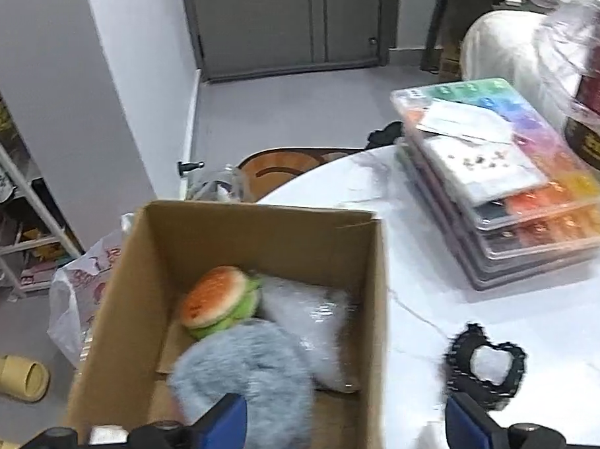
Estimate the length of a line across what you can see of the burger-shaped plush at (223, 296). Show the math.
Real span ≈ 5.7 cm
Edges: (180, 317), (255, 281)
Span in pixels = √((255 - 180)² + (317 - 281)²) = 83 px
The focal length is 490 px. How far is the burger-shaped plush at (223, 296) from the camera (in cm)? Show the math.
Depth = focal length · real span / span in pixels = 490 · 5.7 / 83 = 33.7 cm
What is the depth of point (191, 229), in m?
0.311
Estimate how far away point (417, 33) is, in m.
1.778
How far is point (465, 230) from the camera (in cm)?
38.2
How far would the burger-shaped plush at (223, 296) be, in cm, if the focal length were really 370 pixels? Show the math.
Depth = focal length · real span / span in pixels = 370 · 5.7 / 83 = 25.4 cm
